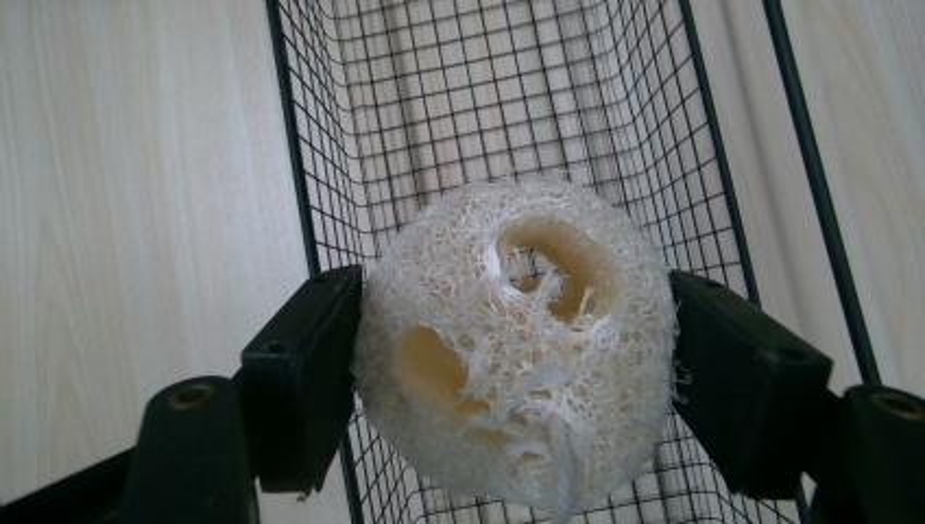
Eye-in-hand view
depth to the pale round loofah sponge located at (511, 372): 7.7cm
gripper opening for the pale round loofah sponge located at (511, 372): 5.6cm
